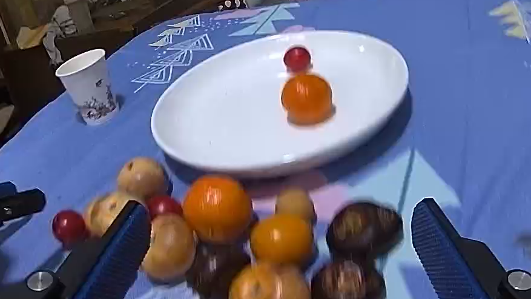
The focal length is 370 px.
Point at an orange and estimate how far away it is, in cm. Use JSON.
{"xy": [218, 208], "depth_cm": 23.1}
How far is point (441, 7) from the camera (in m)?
0.535
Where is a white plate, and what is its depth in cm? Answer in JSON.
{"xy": [221, 118], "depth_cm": 38.7}
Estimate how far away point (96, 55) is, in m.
0.458
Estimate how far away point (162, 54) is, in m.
0.624
